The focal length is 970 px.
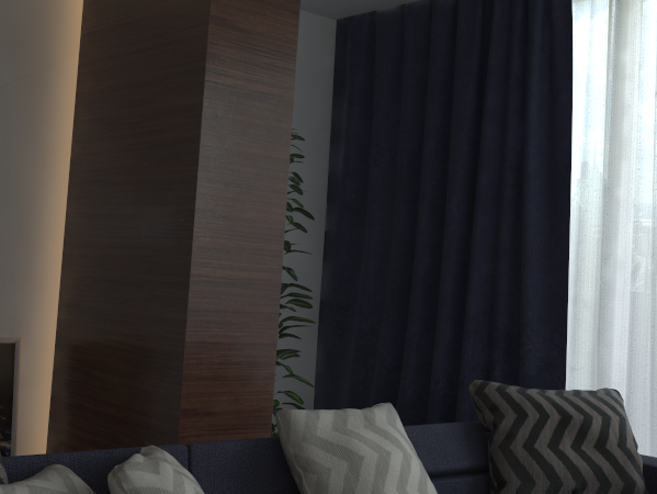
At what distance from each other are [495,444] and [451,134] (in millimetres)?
1980

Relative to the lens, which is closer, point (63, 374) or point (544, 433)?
point (544, 433)

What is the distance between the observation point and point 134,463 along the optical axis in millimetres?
2112

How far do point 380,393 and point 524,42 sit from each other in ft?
6.33

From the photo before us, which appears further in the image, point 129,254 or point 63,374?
point 63,374

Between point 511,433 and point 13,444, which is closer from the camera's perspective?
point 511,433

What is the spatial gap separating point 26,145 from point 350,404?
2.19 m

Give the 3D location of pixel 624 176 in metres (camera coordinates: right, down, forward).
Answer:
(1.30, -0.31, 4.29)

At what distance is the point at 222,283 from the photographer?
3775mm

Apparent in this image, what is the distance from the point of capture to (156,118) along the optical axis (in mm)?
3929

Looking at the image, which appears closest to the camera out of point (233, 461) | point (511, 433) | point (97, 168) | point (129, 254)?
point (233, 461)

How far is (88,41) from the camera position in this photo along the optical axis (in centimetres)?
441

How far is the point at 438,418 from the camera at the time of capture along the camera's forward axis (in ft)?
15.8

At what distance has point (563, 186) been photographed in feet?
14.5

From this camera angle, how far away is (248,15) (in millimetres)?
3833

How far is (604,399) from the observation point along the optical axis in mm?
3469

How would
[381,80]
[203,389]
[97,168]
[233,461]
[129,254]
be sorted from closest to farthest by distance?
[233,461] < [203,389] < [129,254] < [97,168] < [381,80]

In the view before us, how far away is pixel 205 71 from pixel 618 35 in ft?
6.12

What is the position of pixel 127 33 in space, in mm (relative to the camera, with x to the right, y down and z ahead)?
(-872, -927, 4149)

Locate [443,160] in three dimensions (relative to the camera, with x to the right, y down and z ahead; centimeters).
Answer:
(59, -44, 498)

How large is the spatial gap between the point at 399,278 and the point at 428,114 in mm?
861

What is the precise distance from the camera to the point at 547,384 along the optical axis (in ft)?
14.5

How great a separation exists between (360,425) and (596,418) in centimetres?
101
